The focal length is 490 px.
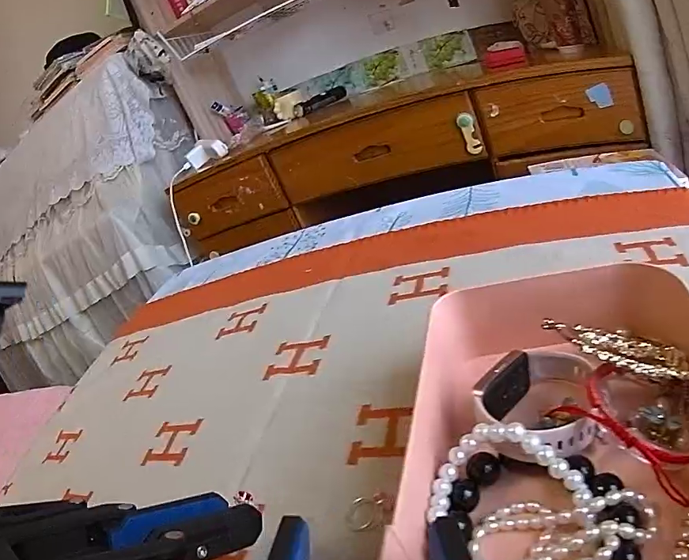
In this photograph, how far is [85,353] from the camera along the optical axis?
1590mm

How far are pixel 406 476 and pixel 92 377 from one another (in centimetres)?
47.7

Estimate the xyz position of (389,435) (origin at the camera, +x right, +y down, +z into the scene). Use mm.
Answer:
(23, 80, 242)

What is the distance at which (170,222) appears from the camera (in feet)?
4.62

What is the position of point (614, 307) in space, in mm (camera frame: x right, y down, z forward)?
(141, 8, 227)

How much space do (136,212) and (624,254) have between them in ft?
4.33

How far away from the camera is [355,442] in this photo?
0.25 m

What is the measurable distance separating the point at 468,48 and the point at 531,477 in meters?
1.44

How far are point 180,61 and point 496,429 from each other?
1474 mm

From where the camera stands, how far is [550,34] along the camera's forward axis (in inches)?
40.68

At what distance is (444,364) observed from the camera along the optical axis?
229 mm

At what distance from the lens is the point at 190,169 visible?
133.5 centimetres

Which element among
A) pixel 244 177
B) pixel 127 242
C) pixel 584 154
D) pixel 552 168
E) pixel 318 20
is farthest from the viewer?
pixel 318 20

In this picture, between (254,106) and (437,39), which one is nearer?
(437,39)

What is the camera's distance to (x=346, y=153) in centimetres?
108.9

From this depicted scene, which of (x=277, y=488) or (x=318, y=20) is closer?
(x=277, y=488)

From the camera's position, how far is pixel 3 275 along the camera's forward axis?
168.1 cm

